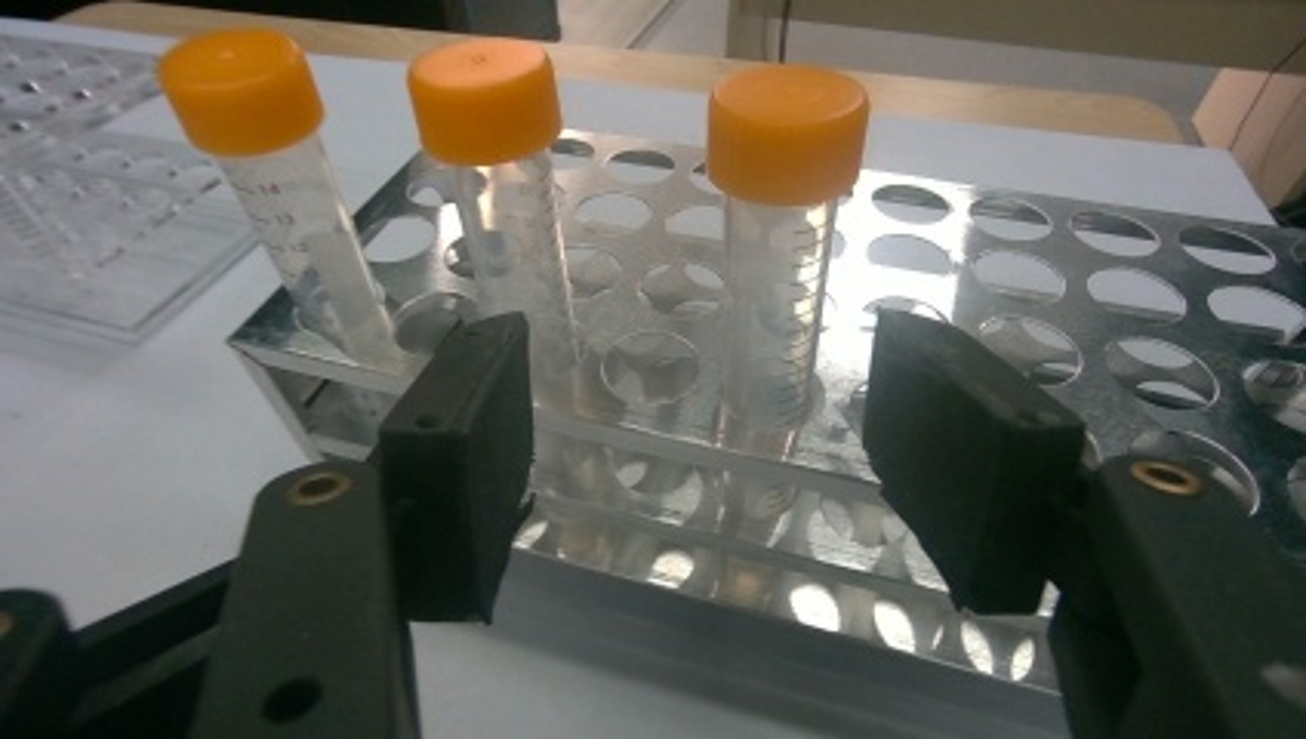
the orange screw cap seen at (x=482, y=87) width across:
1.9 cm
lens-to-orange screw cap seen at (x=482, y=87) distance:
9.0 cm
